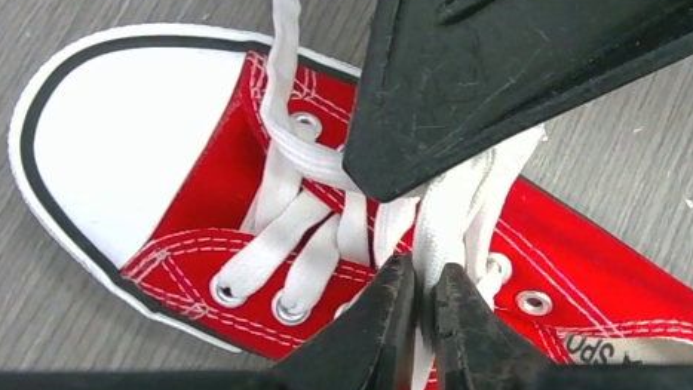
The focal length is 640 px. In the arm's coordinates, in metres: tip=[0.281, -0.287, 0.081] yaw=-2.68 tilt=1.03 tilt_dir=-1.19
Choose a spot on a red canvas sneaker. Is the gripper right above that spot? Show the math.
Red canvas sneaker: at (177, 131)
Where the gripper would land: (394, 277)
Gap right in the picture ≈ -0.060 m
Gap up in the picture ≈ 0.036 m
Picture right, in the arm's axes = (cos(yaw), sin(yaw)) = (cos(-2.68), sin(-2.68)) = (-0.895, -0.445)
Picture up, in the arm's axes = (-sin(yaw), cos(yaw)) = (0.445, -0.895)
Move = gap right * picture right + gap up * picture up = -0.060 * (-0.895, -0.445) + 0.036 * (0.445, -0.895) = (0.070, -0.006) m
Target = tip + move = (0.281, -0.287) + (0.070, -0.006) = (0.351, -0.293) m
Distance to move = sqrt(0.070^2 + (-0.006)^2) = 0.070 m
Lined up (within 0.02 m)? 0.070 >= 0.02, so no
